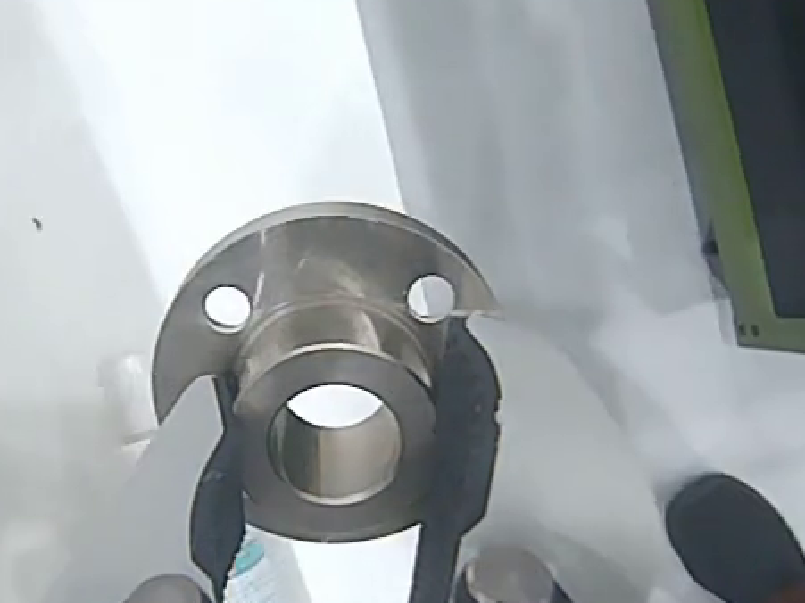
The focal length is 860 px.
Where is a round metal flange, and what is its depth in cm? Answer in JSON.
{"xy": [334, 295], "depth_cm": 12.7}
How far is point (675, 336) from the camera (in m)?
0.875
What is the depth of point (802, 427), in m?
0.886
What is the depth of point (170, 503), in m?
0.103
